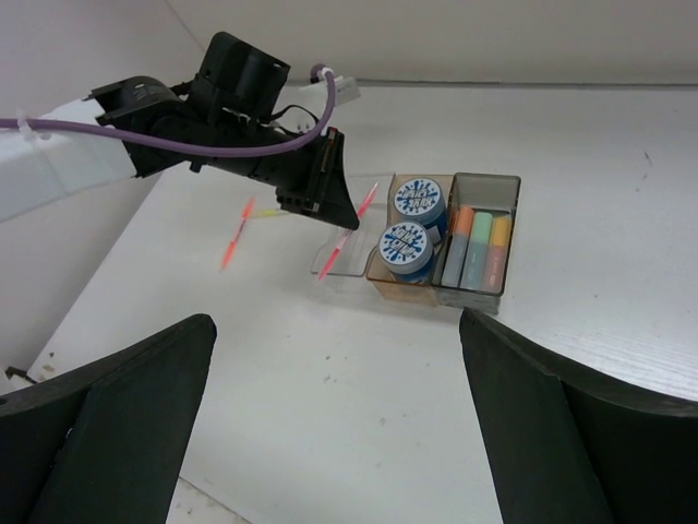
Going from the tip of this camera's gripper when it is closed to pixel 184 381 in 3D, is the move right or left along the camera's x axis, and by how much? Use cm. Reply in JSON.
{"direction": "left", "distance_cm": 4.3}

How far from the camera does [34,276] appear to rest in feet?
2.512

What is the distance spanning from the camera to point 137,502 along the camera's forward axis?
0.096 metres

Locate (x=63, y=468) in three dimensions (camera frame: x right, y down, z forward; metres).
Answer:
(-0.049, 0.034, 0.072)

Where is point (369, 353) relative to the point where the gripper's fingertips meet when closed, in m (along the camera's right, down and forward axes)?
(0.028, 0.090, 0.390)

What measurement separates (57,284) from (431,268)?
2.334ft

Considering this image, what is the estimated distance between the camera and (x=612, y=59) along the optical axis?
1.957ft

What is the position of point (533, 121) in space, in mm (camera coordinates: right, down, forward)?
(267, -210, 627)

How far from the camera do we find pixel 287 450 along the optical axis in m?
0.516

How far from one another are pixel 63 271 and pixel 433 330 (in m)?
0.705

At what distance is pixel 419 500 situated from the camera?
17.41 inches

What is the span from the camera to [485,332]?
0.122m

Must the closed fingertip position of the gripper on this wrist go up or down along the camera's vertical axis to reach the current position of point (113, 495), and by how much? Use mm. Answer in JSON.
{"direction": "down", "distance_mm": 28}

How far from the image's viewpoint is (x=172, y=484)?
4.54 inches

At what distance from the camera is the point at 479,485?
0.430 m

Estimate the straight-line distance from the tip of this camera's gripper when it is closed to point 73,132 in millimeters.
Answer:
301

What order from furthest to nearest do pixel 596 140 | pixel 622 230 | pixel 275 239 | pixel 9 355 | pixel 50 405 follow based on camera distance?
pixel 9 355 → pixel 275 239 → pixel 596 140 → pixel 622 230 → pixel 50 405

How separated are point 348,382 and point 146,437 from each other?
44.5 cm

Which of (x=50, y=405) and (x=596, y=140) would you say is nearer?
(x=50, y=405)

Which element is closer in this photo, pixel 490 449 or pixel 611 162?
pixel 490 449

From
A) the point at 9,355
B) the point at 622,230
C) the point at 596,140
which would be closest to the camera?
the point at 622,230

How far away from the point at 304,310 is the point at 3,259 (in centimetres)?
54.3

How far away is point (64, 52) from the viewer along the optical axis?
73.9 cm

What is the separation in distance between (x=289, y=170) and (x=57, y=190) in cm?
20.5

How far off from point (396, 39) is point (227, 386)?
0.611 meters

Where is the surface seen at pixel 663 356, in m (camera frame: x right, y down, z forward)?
(0.314, 0.091, 0.428)

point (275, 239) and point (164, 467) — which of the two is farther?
point (275, 239)
